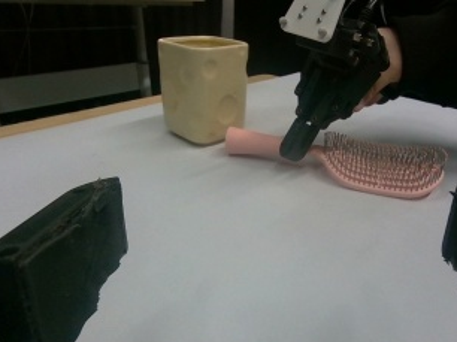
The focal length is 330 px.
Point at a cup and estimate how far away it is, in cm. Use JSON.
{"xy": [202, 60], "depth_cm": 32.8}
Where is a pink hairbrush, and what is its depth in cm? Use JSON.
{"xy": [395, 171], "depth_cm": 33.2}
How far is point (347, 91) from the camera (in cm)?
28.9
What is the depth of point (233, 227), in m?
0.260
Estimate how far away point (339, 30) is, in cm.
25.6
